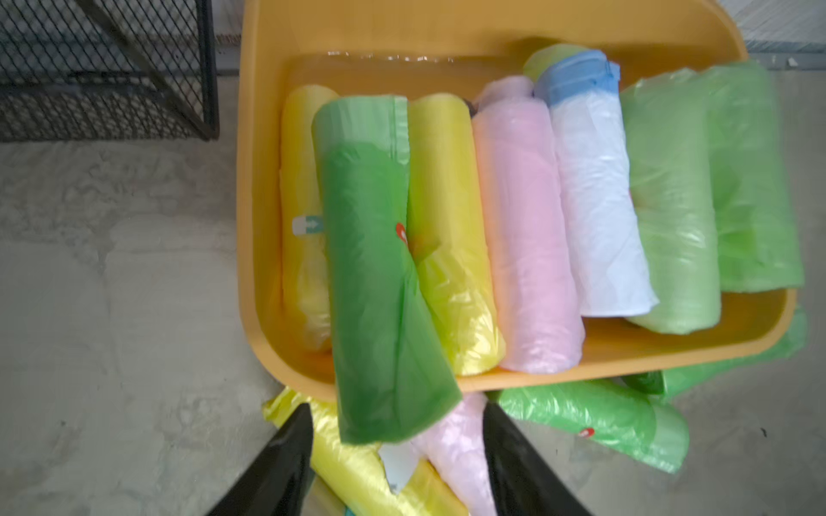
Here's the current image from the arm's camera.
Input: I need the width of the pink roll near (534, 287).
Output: 1.6 in
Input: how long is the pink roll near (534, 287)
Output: 5.2 in
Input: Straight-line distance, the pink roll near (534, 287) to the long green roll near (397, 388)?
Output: 3.2 in
